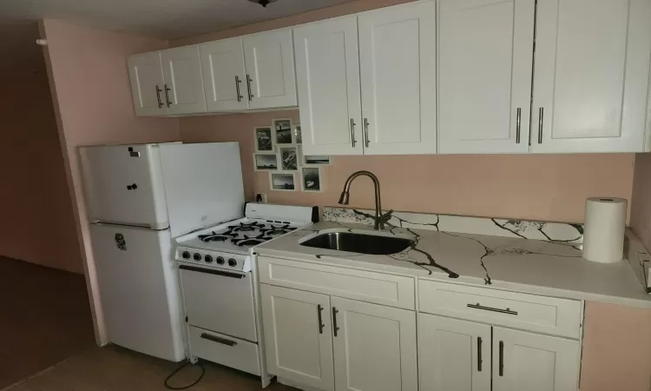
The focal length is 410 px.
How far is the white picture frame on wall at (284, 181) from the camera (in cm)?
308.0
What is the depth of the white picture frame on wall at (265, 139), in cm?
308.4
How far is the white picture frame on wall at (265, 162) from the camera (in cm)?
312.3
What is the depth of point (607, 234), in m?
1.812
